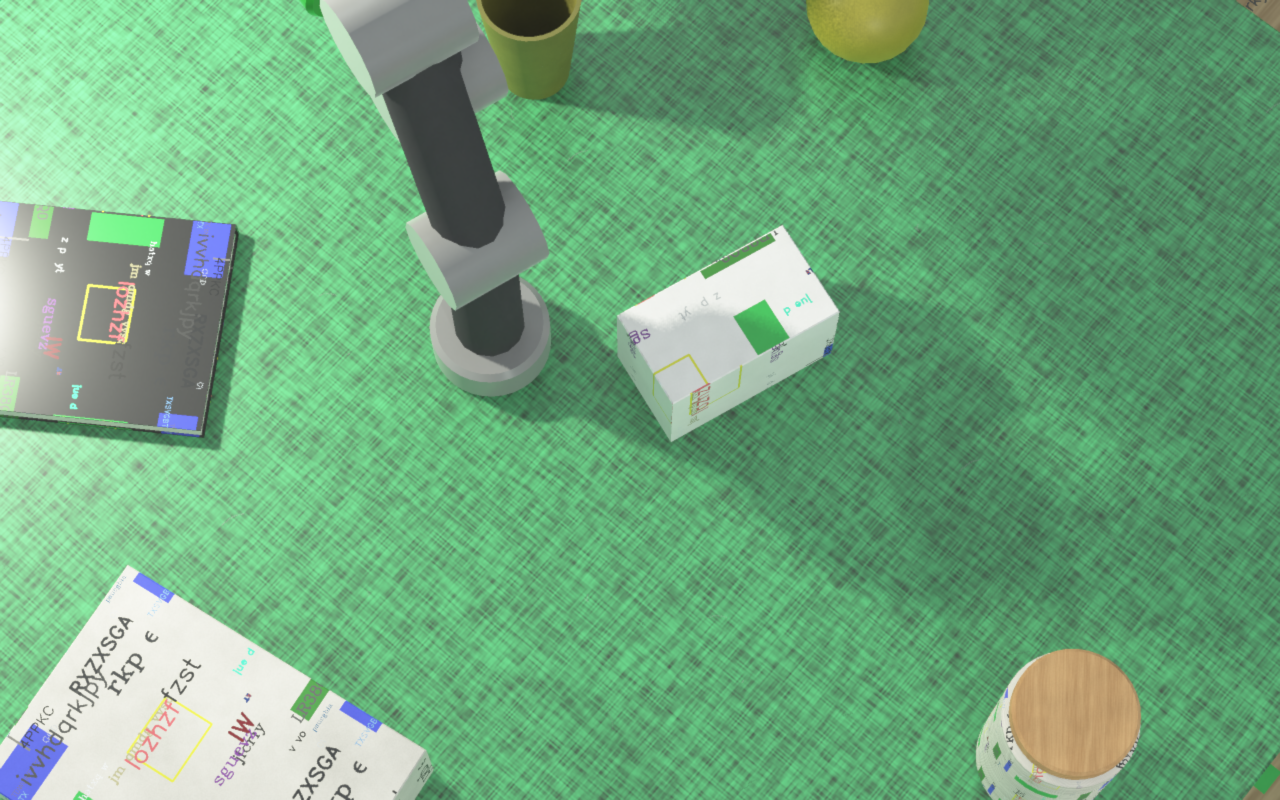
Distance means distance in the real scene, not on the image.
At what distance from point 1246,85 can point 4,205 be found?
830 millimetres

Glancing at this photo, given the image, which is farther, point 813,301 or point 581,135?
point 581,135

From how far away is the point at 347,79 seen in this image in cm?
172.4

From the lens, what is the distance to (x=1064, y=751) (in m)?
1.433

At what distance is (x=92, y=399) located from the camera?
1.632 metres

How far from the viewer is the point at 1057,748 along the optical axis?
1433 millimetres

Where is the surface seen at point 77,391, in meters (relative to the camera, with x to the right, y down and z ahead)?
(-0.359, -0.005, 1.634)

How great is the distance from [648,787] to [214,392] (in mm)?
379

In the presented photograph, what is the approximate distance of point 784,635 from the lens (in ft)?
5.244

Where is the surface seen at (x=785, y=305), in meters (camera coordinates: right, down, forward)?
(0.090, -0.059, 1.591)

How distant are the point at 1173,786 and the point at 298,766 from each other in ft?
1.743

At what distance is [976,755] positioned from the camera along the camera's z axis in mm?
1565

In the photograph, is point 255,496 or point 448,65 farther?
point 255,496

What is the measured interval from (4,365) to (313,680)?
30.6 cm

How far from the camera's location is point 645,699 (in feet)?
5.200

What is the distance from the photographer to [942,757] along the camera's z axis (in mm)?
1574

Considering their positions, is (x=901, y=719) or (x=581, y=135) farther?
(x=581, y=135)
